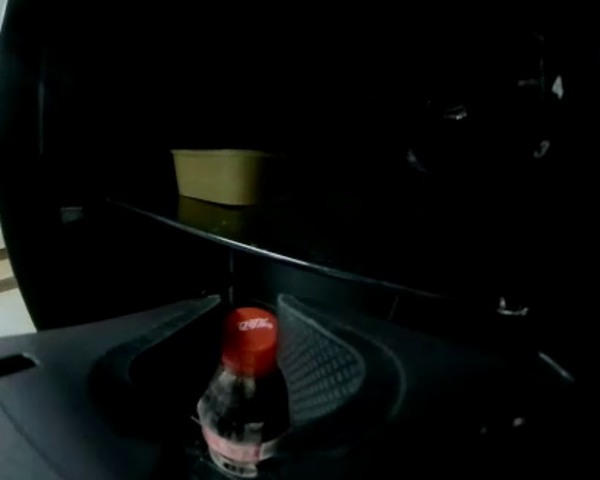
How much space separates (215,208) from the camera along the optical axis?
0.169 metres

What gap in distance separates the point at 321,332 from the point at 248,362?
1.72 inches

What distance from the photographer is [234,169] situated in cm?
16.6

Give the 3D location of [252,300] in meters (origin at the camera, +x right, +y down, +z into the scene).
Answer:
(-0.090, 0.121, 0.432)

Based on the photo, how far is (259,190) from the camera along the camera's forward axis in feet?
0.609

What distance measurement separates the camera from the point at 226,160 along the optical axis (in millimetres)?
162

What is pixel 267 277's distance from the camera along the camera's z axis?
411 millimetres

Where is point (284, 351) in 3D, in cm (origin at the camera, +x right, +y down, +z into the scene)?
(-0.6, 5.4, 10.6)

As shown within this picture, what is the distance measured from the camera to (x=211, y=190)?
179 millimetres

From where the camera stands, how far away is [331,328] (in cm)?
8.0

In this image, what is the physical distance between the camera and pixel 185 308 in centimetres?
8.6

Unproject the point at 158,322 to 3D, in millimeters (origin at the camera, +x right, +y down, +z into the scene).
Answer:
(-47, 31, 67)

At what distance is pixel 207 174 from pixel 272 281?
272 millimetres

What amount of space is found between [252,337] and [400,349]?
68 millimetres

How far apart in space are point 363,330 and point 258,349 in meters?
0.055

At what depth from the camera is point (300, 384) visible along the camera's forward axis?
9.1 cm

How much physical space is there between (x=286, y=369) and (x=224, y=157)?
0.150 meters

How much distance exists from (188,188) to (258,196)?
0.235 ft
